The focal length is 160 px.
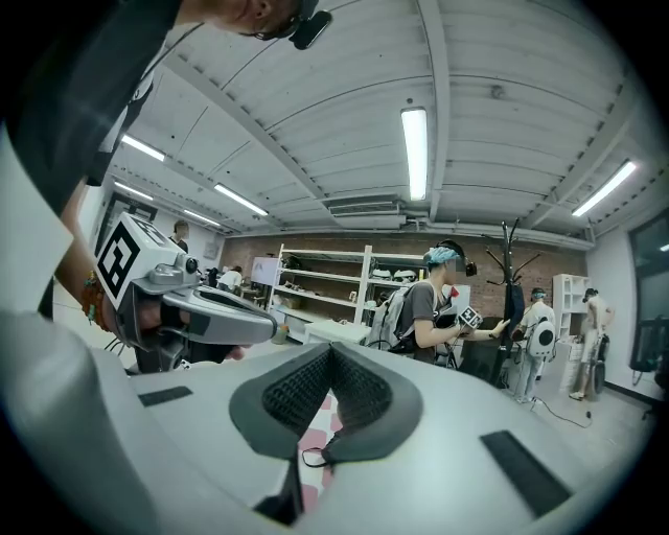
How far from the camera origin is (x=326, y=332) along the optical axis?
1574mm

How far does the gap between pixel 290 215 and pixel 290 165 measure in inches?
80.12

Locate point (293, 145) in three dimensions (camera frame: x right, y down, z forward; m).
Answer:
(-0.542, -1.626, 1.814)

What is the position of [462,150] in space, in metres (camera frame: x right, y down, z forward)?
(1.503, -1.330, 1.282)

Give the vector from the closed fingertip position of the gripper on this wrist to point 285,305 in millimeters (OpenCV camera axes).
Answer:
(-1082, 880, 3390)

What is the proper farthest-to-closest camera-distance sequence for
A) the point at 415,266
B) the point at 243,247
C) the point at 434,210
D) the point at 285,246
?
the point at 243,247 > the point at 285,246 > the point at 415,266 > the point at 434,210

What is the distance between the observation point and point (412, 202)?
8.252 ft

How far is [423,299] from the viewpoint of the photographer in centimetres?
71.1

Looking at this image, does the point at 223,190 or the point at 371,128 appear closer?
the point at 371,128

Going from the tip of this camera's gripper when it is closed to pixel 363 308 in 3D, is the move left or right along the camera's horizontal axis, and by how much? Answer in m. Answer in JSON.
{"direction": "right", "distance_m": 0.483}

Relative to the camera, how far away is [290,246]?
4.434 meters

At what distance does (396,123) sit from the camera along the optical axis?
126.0cm

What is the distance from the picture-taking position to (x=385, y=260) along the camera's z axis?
277.8 cm

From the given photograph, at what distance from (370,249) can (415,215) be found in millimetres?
1056

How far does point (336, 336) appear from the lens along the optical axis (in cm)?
151.3

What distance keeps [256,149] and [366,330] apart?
295.7cm

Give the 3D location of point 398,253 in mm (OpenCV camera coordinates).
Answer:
(1310, -237, 3013)

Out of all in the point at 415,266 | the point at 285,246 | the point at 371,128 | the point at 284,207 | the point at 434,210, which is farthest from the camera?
the point at 285,246

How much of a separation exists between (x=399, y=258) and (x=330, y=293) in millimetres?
1684

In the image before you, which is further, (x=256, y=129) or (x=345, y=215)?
(x=345, y=215)

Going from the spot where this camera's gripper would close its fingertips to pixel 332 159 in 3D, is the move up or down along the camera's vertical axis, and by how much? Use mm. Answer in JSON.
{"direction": "up", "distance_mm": 1547}

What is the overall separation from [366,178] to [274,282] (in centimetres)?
287.6

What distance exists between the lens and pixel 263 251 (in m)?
4.942

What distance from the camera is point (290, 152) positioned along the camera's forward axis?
76.18 inches

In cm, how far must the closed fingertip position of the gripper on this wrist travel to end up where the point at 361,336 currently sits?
164.5

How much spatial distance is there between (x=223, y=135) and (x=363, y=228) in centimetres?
302.4

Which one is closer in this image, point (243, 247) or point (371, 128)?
point (371, 128)
